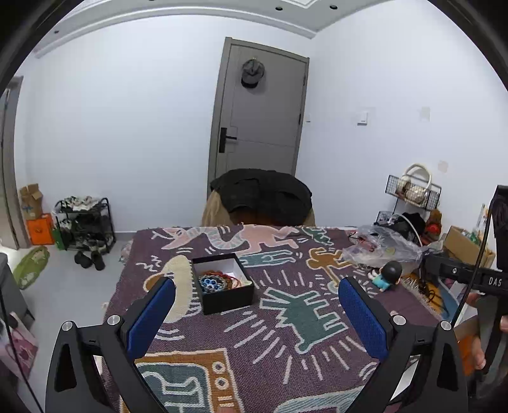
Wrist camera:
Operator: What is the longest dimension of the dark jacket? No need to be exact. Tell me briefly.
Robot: The maximum extent of the dark jacket is roughly 49cm.
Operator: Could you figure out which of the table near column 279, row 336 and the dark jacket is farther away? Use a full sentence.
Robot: When the table and the dark jacket are compared by camera distance, the farther is the dark jacket.
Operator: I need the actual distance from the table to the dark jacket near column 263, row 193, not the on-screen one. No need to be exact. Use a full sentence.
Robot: The distance separating the table and the dark jacket is roughly 67cm.
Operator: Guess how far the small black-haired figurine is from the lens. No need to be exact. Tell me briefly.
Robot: The depth of the small black-haired figurine is 42cm.
